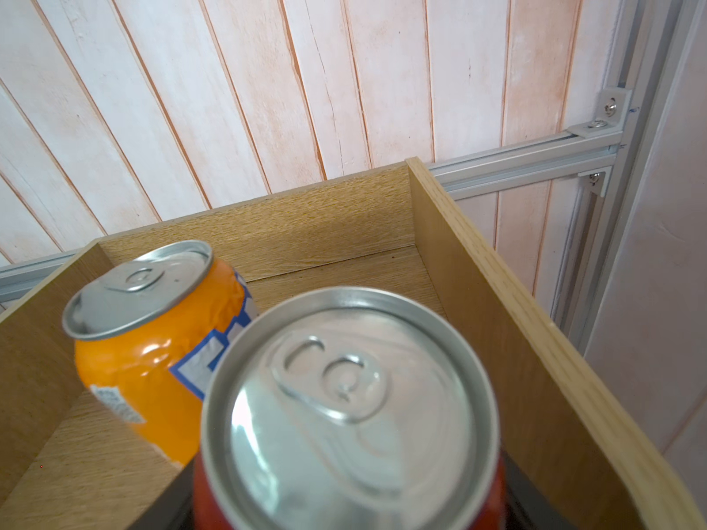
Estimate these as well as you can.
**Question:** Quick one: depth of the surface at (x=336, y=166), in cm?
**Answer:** 31.5

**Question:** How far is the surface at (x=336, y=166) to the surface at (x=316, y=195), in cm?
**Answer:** 6.8

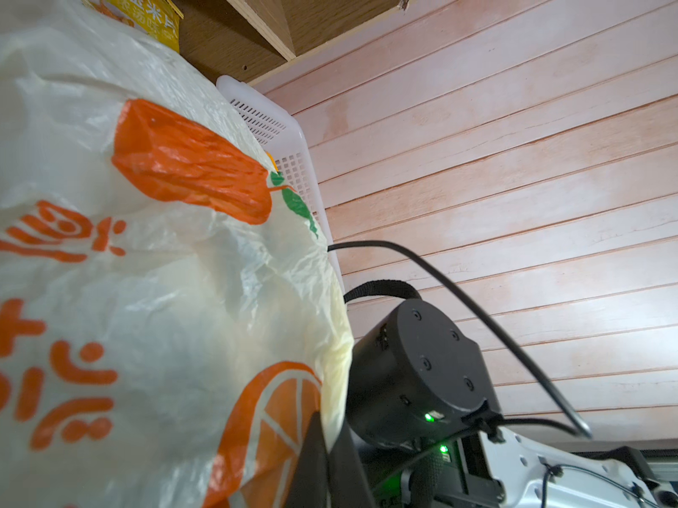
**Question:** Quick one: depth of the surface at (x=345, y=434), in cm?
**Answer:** 7.9

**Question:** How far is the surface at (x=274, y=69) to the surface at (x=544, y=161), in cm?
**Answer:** 46.6

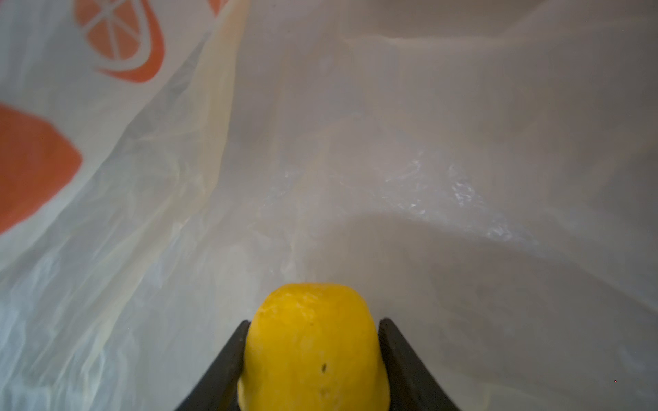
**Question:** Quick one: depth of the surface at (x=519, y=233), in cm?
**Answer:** 13.4

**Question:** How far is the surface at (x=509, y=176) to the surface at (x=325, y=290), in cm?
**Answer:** 14.2

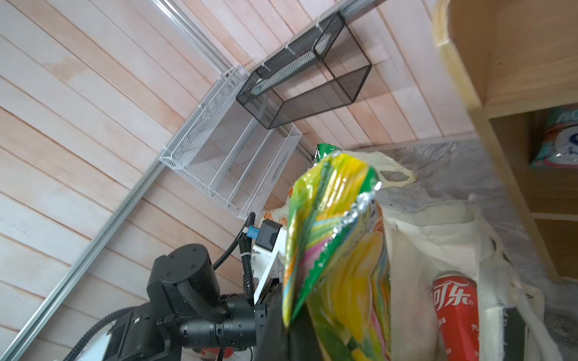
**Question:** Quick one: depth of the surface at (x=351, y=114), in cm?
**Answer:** 74.6

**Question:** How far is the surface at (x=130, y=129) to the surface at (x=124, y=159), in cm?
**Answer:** 7.9

